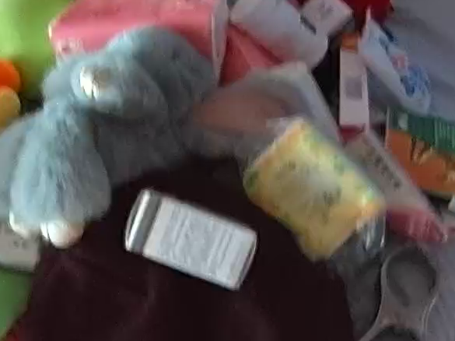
Question: As a shutter curtain closes across the frame starting from the left, which is hidden last, the grey plush @ (99, 112) or the yellow pack?
Answer: The yellow pack

Question: Turn this picture upside down. Is the yellow pack then on the left or right of the grey plush @ (99, 112)?
Answer: Left

